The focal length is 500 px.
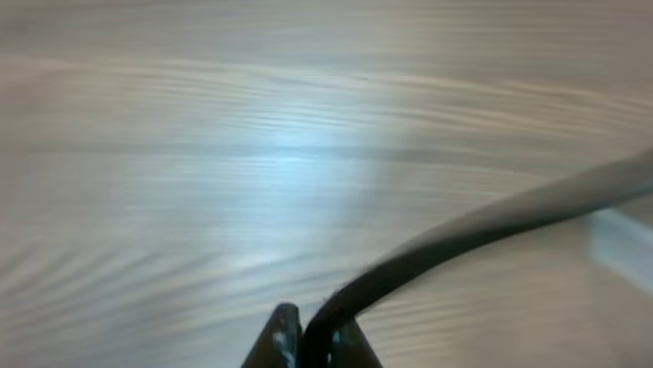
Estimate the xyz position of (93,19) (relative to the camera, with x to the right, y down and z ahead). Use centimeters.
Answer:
(-19.3, -13.6, 39.7)

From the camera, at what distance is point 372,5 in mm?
459

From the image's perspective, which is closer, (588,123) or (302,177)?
(302,177)

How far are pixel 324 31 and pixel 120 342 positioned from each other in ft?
1.012

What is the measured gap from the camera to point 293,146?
1.395 ft

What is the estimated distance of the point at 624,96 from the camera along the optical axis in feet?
1.694

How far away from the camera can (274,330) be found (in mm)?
81

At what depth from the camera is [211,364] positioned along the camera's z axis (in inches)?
15.34

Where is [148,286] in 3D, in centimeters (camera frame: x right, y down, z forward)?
(-13.8, 7.9, 38.4)

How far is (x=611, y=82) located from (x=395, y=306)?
330 mm

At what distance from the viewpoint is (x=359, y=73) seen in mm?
448

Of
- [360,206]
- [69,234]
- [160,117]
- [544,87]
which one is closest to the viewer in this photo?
[69,234]

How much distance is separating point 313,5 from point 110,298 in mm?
301

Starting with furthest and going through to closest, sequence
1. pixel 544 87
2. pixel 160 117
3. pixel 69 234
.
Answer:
1. pixel 544 87
2. pixel 160 117
3. pixel 69 234

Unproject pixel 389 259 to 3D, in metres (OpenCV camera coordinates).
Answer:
(0.054, 0.065, 0.434)

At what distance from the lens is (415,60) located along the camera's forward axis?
46.3 centimetres

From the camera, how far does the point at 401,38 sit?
0.462 meters

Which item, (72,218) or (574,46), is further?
(574,46)

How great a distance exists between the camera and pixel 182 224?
396mm

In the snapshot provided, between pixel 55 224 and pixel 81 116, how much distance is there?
0.086 meters

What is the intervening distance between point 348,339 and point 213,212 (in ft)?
1.105

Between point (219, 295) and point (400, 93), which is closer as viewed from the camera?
point (219, 295)

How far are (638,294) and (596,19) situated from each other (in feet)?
0.940
